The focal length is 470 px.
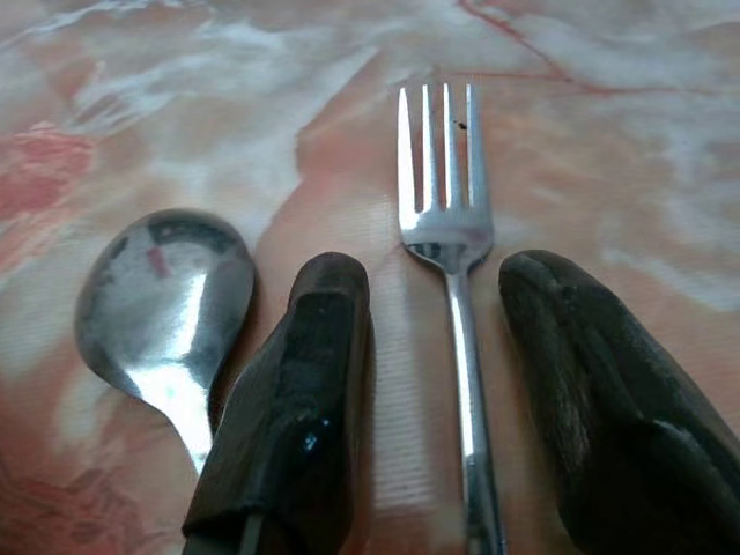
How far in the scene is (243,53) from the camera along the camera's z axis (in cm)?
17.9

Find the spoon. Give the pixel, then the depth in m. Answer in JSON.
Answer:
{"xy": [174, 290], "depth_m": 0.106}

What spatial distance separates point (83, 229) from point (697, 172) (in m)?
0.174

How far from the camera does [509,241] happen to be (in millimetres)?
119

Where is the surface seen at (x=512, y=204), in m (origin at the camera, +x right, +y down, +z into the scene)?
(0.039, -0.019, 0.127)

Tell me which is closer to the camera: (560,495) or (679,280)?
(560,495)

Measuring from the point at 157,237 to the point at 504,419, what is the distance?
9.2 centimetres

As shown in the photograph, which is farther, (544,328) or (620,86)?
(620,86)

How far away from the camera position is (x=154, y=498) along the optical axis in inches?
3.52

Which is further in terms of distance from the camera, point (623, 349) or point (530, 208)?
point (530, 208)

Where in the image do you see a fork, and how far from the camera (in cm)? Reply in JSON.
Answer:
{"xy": [449, 209], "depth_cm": 12.2}

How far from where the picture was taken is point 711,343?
0.330 ft

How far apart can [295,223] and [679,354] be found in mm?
96

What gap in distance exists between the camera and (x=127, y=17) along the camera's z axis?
7.93 inches

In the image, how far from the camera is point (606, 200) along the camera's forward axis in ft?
0.414

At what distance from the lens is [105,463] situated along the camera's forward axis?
0.093 meters

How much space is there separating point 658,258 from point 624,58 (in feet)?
0.296

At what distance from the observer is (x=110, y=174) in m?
0.144

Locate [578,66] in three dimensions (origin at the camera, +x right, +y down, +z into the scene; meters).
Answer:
(0.073, -0.073, 0.163)
